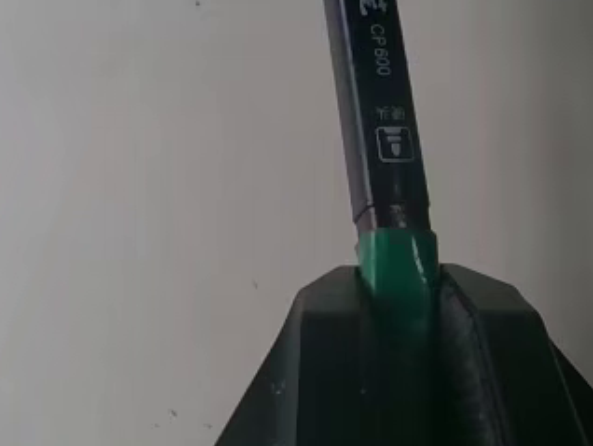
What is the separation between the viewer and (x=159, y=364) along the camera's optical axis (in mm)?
131

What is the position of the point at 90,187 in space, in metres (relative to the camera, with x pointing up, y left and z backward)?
(0.007, 0.041, -0.151)

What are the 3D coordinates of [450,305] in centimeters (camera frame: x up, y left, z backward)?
(-0.9, -1.7, -8.2)

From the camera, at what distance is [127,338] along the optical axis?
13.4 centimetres

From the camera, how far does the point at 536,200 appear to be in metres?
0.135

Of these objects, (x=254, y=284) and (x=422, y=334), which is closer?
(x=422, y=334)

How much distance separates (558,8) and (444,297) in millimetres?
92

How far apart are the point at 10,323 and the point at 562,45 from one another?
121 millimetres

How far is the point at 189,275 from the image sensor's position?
0.450 feet

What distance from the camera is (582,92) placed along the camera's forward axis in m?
0.141

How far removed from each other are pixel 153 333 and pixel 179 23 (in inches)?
2.83

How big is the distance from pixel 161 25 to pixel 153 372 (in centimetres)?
8.0

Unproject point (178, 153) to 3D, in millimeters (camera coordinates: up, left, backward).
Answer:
(14, 24, -150)

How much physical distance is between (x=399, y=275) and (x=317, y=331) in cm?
1.9

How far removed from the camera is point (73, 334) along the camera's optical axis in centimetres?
13.7

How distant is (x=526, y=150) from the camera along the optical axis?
0.139m

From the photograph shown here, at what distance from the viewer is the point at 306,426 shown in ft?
0.210

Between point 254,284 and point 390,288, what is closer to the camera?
point 390,288

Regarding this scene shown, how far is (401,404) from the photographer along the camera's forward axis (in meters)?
0.084

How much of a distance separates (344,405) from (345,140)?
40 mm
